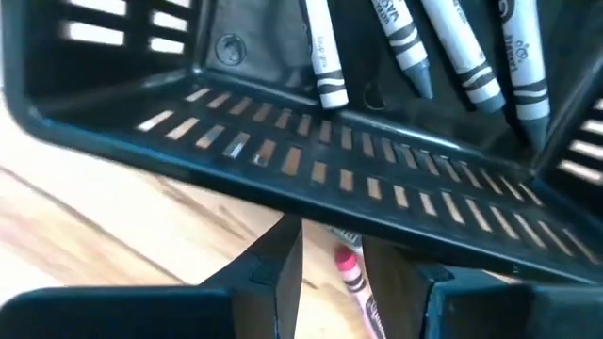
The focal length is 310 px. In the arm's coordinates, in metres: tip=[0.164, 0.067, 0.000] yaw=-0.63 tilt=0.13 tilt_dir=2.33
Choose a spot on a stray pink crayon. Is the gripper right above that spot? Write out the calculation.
Stray pink crayon: at (349, 267)
Going straight down, the gripper lands at: (337, 204)
Offset right in the image: about 0.006 m
Offset up in the image: about -0.030 m
Image right, in the arm's axes = (cos(yaw), sin(yaw)) = (cos(-0.63), sin(-0.63)) = (0.808, -0.589)
Image up, in the arm's axes = (-sin(yaw), cos(yaw)) = (0.589, 0.808)
Move = offset right * image right + offset up * image up = 0.006 * (0.808, -0.589) + (-0.030) * (0.589, 0.808) = (-0.013, -0.028) m
Target = tip + move = (0.164, 0.067) + (-0.013, -0.028) = (0.151, 0.039) m
Distance to move = sqrt((-0.013)^2 + (-0.028)^2) = 0.031 m
Lined up (within 0.02 m)? 0.031 >= 0.02, so no
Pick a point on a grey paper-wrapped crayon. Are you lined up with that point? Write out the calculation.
Grey paper-wrapped crayon: at (515, 15)
Going straight down, the gripper lands at: (337, 204)
Offset right in the image: about 0.051 m
Offset up in the image: about 0.067 m
Image right, in the arm's axes = (cos(yaw), sin(yaw)) = (cos(-0.63), sin(-0.63)) = (0.808, -0.589)
Image up, in the arm's axes = (-sin(yaw), cos(yaw)) = (0.589, 0.808)
Move = offset right * image right + offset up * image up = 0.051 * (0.808, -0.589) + 0.067 * (0.589, 0.808) = (0.081, 0.024) m
Target = tip + move = (0.164, 0.067) + (0.081, 0.024) = (0.245, 0.091) m
Distance to move = sqrt(0.081^2 + 0.024^2) = 0.084 m
Lined up (within 0.02 m)? 0.084 >= 0.02, so no
